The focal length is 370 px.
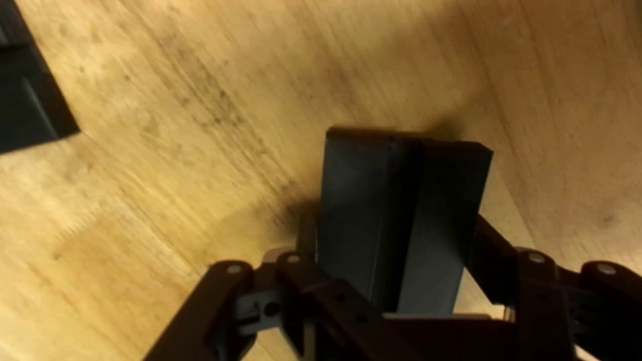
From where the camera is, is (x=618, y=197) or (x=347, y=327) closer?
(x=347, y=327)

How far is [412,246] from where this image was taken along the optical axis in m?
0.144

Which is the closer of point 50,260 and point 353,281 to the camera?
point 353,281

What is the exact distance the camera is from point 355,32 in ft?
0.475

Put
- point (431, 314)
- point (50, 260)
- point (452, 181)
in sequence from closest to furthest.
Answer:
point (452, 181) < point (431, 314) < point (50, 260)

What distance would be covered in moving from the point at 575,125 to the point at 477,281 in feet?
0.258

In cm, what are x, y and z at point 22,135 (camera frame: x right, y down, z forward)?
(-12.5, -2.0, 15.3)

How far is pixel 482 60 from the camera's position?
5.81 inches

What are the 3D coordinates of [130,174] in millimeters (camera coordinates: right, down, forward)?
(-90, -4, 173)

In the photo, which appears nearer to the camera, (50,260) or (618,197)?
(618,197)

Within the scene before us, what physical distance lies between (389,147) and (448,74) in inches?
1.77

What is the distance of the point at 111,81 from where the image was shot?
15.6cm

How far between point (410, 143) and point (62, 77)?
14.7cm

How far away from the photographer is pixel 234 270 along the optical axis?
0.110 m

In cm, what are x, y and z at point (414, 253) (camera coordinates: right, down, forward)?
(3.6, 2.8, 14.5)

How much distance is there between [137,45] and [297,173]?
0.276 feet

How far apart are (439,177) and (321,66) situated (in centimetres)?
6.5

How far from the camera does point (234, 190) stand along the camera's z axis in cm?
17.4

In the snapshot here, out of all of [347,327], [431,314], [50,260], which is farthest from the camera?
[50,260]

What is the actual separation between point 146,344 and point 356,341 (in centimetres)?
18.9

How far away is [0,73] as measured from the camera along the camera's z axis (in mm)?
145

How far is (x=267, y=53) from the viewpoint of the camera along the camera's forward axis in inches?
5.86

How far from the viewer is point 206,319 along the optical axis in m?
0.091
